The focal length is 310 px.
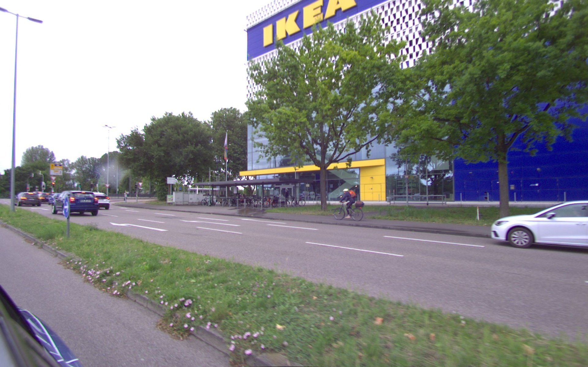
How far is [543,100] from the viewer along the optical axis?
1306cm

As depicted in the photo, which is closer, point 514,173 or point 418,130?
point 418,130

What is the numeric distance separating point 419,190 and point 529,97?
2205 centimetres

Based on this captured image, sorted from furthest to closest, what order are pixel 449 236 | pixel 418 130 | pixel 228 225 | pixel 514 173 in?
pixel 514 173 > pixel 418 130 > pixel 228 225 > pixel 449 236

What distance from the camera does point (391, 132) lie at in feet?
60.5

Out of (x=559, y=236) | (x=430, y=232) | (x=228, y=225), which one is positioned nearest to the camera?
(x=559, y=236)

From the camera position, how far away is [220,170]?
67.3 m

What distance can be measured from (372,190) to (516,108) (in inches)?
979

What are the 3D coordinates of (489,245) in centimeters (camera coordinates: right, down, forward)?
(600, 184, 917)

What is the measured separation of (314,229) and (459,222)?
7.97m

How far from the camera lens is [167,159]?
36.5 meters

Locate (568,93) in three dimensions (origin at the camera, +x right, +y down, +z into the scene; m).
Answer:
(11.80, -3.68, 12.91)

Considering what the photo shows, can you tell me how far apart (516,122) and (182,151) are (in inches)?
1389

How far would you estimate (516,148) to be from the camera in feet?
52.5

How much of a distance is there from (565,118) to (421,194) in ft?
70.8

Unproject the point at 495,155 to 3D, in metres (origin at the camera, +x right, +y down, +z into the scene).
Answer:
(10.94, -1.39, 16.20)

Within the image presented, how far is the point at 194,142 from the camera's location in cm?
3662

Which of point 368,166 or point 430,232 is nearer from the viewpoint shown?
point 430,232

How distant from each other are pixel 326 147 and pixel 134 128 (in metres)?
23.4

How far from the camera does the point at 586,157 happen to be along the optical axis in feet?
84.1

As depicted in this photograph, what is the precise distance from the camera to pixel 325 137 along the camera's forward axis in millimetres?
26004

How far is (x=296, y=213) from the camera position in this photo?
2301 cm

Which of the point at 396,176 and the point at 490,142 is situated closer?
the point at 490,142
